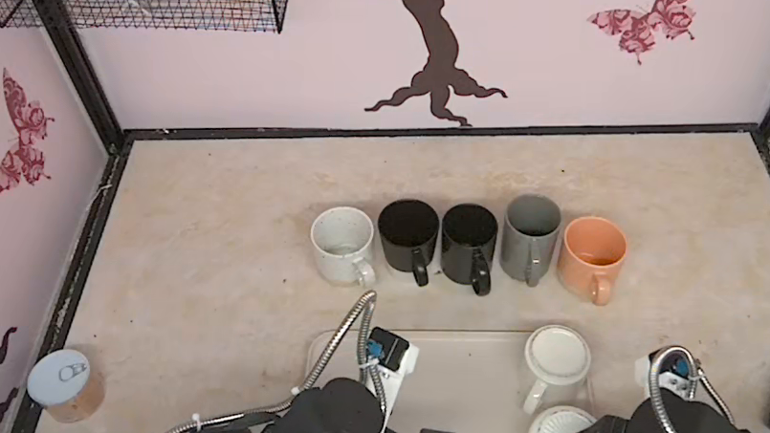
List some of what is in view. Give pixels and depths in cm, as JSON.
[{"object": "orange can white lid", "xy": [64, 383], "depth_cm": 87.8}]
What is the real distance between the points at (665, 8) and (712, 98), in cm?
23.2
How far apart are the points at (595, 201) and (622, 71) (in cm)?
23.7
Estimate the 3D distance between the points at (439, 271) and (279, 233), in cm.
26.5
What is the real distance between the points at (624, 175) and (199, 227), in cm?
71.0
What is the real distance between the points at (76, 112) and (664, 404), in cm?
103.3
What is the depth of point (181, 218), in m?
1.120
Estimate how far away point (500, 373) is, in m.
0.946
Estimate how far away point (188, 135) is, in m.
1.269
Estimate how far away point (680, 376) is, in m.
0.672
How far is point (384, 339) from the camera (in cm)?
63.4
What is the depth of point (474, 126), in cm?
126.9
